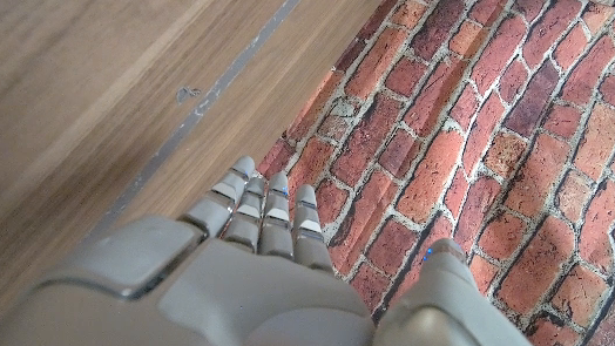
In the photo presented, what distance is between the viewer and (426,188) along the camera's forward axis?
0.479 meters

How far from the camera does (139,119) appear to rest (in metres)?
0.189

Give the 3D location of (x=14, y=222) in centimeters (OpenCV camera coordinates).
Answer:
(-17.0, 2.7, 14.7)

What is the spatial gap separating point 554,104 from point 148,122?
0.772 metres

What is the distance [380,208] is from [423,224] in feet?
0.254

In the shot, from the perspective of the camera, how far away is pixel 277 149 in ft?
1.786

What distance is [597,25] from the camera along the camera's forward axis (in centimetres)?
61.9

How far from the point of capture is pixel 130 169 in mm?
208

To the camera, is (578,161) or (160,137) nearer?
(160,137)

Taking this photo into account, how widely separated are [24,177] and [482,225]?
2.117ft

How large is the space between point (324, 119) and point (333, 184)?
0.133 meters

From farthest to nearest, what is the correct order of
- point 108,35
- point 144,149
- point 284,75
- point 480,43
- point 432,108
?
point 480,43, point 432,108, point 284,75, point 144,149, point 108,35

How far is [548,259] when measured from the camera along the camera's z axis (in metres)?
0.473

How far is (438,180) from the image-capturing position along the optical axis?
48.1 cm

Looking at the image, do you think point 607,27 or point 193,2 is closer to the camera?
point 193,2

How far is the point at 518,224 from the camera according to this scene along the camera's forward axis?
0.505 meters

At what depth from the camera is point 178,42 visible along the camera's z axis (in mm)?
185

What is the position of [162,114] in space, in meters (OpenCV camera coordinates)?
(-0.114, -0.042, 0.207)

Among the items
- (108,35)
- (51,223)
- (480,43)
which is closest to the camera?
(108,35)

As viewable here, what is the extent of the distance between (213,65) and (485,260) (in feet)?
1.876

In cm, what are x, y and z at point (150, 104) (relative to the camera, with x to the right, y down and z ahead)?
(-11.4, -4.5, 19.2)

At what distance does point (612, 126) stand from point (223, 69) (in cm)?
78.3

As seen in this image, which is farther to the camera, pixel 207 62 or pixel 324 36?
pixel 324 36
